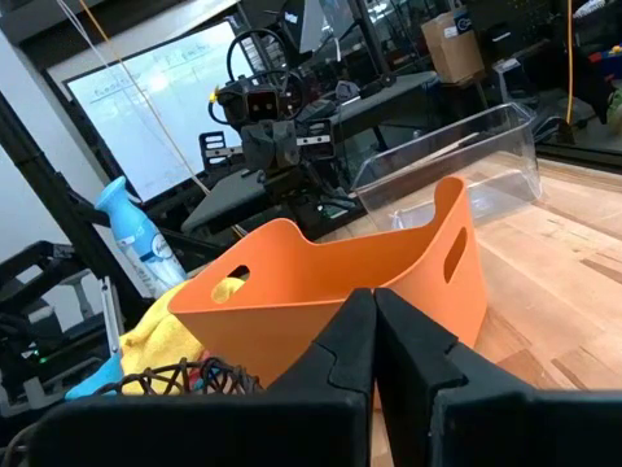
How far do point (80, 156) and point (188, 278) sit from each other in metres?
3.030

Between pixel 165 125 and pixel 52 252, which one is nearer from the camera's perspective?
pixel 52 252

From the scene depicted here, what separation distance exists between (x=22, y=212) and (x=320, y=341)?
325.4cm

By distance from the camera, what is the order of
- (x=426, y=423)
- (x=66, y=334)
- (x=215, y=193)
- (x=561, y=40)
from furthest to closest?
(x=561, y=40) > (x=215, y=193) > (x=66, y=334) > (x=426, y=423)

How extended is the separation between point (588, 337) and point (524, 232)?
0.623 ft

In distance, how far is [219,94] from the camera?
633 millimetres

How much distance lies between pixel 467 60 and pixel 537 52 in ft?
1.331

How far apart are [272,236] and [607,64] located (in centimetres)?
453.2

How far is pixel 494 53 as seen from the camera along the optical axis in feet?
7.874

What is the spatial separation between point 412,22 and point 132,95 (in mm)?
2127

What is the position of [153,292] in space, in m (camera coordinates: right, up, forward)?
(-0.246, -0.093, 0.674)

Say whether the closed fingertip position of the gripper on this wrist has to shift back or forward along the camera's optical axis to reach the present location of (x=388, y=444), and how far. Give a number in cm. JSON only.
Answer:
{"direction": "forward", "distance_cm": 19.0}

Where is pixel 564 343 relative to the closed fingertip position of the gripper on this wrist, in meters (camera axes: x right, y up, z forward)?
(0.174, -0.064, 0.195)

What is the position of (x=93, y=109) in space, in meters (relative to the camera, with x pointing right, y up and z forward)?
(-1.600, 0.916, 3.191)

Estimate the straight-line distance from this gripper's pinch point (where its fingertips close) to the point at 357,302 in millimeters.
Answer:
16

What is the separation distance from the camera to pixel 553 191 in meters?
0.517

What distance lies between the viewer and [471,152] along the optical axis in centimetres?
51.3

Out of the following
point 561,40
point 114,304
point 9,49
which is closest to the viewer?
point 114,304

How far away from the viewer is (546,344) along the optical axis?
1.018ft

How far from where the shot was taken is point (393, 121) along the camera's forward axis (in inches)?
44.65

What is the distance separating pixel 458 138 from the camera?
24.27 inches

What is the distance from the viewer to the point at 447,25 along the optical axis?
97.85 inches

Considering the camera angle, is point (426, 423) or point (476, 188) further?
point (476, 188)

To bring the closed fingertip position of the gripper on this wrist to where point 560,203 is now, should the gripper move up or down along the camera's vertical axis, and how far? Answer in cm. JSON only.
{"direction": "up", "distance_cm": 5.6}

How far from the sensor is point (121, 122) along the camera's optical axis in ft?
10.568

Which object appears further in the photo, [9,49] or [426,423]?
[9,49]

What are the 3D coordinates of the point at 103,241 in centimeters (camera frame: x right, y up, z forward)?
(-37.4, -1.5, 77.8)
